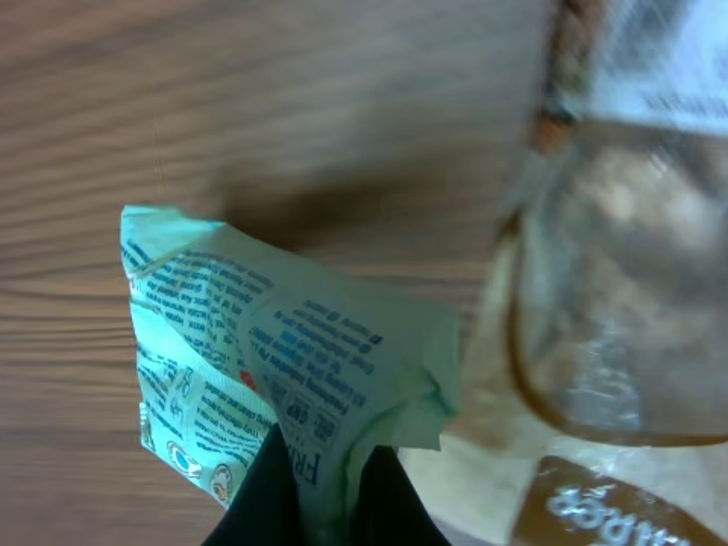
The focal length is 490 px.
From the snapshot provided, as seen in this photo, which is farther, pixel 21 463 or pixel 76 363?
pixel 21 463

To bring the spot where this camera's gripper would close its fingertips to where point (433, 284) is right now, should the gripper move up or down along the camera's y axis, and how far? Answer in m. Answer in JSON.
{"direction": "up", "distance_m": 0.030}

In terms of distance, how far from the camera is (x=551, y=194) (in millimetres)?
171

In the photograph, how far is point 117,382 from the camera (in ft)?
0.70

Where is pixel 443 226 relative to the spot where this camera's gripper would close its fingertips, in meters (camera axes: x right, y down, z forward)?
(0.033, -0.051, 0.086)

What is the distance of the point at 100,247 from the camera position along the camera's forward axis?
0.20 metres

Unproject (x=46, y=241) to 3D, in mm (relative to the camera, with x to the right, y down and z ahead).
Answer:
(-133, -13, 199)

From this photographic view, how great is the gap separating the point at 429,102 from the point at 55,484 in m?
0.25

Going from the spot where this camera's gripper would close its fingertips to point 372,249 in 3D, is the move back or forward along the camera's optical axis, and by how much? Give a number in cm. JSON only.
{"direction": "forward", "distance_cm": 9.1}

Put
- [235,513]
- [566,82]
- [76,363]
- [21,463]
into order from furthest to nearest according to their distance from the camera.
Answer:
[21,463], [76,363], [566,82], [235,513]

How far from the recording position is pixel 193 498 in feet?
0.75

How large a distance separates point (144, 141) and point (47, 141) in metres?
0.04

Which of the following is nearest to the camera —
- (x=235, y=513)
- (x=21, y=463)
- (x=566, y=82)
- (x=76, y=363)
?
(x=235, y=513)

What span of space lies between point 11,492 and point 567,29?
32.0 centimetres

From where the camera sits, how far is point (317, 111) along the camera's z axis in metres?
0.17

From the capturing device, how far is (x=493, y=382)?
0.19 meters

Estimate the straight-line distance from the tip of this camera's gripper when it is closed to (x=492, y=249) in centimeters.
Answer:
10.9

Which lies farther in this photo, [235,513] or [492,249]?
[492,249]

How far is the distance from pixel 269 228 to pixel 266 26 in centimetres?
7.1

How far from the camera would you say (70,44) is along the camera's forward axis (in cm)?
17.5

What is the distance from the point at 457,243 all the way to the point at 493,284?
0.067ft

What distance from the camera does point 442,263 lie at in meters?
0.18

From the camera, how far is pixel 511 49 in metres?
0.16

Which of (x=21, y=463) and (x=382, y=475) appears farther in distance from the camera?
(x=21, y=463)

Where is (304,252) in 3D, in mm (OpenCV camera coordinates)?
(-23, -8, 188)

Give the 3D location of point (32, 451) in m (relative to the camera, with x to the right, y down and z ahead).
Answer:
(-0.161, 0.087, 0.231)

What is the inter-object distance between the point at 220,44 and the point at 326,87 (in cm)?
4.1
